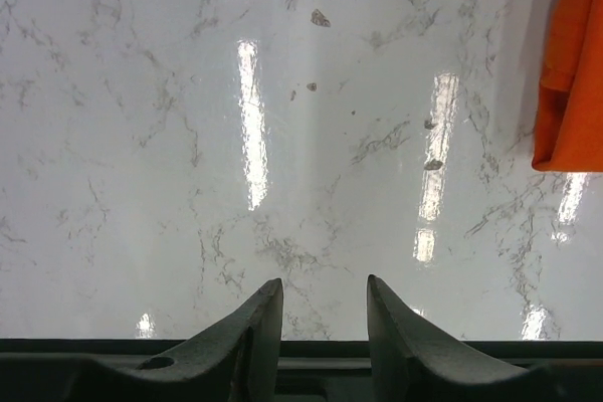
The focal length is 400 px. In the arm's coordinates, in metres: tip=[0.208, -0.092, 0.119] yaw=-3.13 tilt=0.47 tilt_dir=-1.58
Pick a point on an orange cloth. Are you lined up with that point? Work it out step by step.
Orange cloth: at (588, 130)
Where the gripper would land: (322, 199)
Gap right in the image ~ 0.138 m
Gap up in the image ~ 0.047 m
Image right, in the arm's axes = (cos(yaw), sin(yaw)) = (cos(-3.13), sin(-3.13)) = (-1.000, -0.012)
Image up, in the arm's axes = (-sin(yaw), cos(yaw)) = (0.012, -1.000)
Move = gap right * image right + gap up * image up = 0.138 * (-1.000, -0.012) + 0.047 * (0.012, -1.000) = (-0.137, -0.049) m
Goal = tip + move = (0.208, -0.092) + (-0.137, -0.049) = (0.071, -0.141) m
Distance to move = sqrt((-0.137)**2 + (-0.049)**2) = 0.145 m
Lined up (within 0.02 m)? 0.145 >= 0.02, so no
